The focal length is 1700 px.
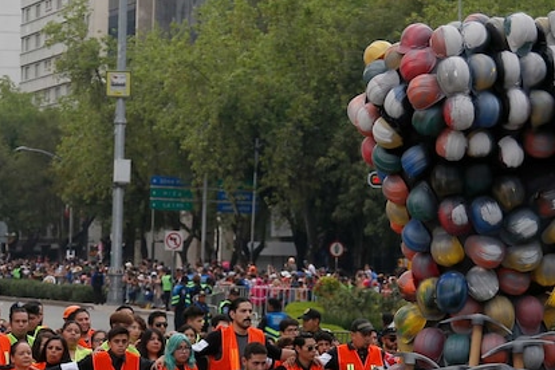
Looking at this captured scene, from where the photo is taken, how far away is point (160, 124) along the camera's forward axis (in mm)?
61376

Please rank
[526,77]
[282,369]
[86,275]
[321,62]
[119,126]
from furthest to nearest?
1. [86,275]
2. [321,62]
3. [119,126]
4. [282,369]
5. [526,77]

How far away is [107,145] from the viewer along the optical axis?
66.0 meters

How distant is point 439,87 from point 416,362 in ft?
5.66

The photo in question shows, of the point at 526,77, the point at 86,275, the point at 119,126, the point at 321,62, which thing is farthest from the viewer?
the point at 86,275

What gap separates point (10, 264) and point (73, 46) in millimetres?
14048

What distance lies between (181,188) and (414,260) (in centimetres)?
4902

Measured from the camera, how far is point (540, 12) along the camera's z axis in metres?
49.5

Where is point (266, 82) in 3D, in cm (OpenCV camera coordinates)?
(-37, -333, 5546)

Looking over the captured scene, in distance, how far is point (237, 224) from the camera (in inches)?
2505

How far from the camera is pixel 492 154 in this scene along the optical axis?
10553mm

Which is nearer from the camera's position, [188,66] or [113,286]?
[113,286]

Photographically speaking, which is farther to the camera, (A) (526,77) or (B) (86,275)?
(B) (86,275)

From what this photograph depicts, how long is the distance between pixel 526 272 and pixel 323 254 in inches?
2030

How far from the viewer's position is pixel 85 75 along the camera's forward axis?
67.3m

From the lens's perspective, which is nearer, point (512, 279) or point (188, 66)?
point (512, 279)

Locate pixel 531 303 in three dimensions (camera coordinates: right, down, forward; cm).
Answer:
(159, 74, 1064)

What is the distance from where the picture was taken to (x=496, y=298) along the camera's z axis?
1057 centimetres

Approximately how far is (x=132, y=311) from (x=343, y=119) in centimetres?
4002

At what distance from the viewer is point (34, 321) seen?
15.0 meters

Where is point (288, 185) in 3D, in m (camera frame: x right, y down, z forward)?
(0.37, 0.02, 55.97)

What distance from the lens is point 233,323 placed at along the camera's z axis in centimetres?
1447

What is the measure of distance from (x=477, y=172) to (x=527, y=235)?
1.63 ft
